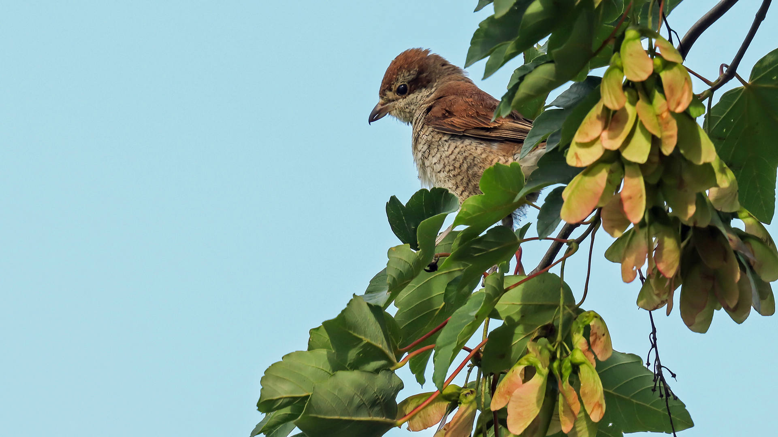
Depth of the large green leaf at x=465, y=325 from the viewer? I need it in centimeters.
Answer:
47.0 centimeters
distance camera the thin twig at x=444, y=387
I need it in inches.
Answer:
18.6 inches
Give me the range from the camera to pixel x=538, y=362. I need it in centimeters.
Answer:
45.8 centimeters
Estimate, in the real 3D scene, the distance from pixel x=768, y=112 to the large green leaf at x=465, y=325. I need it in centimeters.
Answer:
17.7 centimeters
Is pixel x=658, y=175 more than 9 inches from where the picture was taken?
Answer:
Yes
